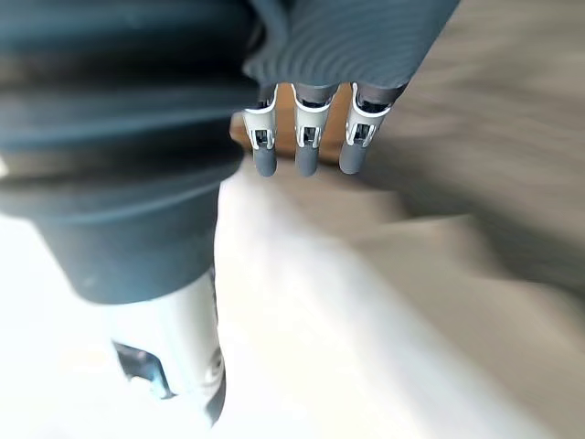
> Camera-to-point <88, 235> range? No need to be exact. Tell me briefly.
About 6 centimetres from the camera.
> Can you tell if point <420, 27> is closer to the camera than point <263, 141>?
Yes
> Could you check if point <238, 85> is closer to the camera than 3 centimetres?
No
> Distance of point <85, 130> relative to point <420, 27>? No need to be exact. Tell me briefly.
Estimated: 7 centimetres.
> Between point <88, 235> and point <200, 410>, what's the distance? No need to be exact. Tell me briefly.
Straight line: 7 centimetres.
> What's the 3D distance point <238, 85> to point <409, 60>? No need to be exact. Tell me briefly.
Around 5 centimetres.
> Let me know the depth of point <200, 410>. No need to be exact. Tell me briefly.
Close to 10 centimetres.
